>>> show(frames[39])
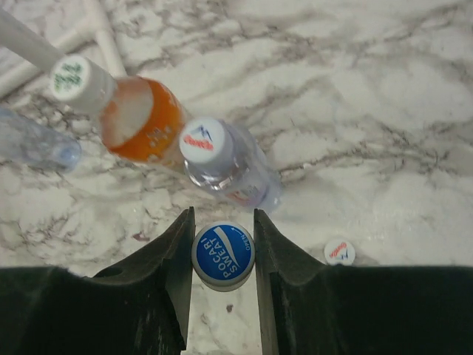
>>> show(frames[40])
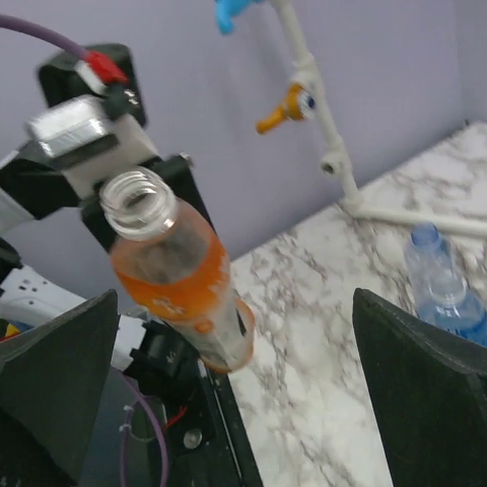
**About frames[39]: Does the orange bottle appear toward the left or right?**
left

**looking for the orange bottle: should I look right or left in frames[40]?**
left

